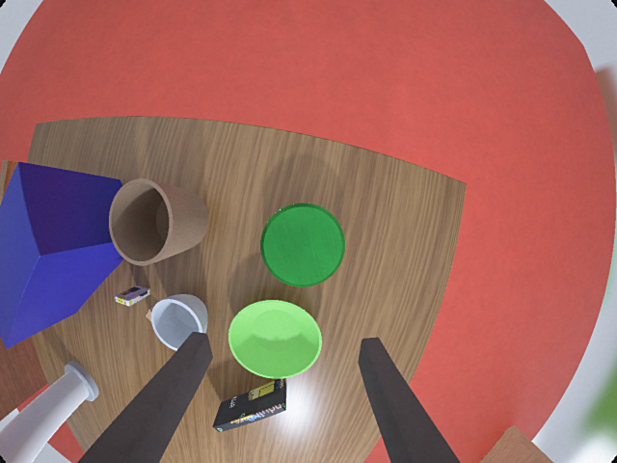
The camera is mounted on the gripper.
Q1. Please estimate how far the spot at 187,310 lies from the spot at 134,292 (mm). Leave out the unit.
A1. 73

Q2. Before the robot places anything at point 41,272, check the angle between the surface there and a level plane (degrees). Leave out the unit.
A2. 90

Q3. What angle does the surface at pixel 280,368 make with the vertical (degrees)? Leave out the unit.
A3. 31

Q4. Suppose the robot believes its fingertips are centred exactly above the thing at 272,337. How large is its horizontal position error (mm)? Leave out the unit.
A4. 75

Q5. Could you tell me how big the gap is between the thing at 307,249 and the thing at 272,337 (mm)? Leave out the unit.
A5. 18

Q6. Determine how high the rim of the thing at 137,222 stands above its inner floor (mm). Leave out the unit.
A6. 81

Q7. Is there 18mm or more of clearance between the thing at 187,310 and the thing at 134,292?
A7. Yes

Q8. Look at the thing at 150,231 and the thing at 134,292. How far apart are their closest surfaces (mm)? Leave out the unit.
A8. 68

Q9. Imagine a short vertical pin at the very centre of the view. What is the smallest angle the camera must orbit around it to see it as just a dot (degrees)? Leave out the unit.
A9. 5

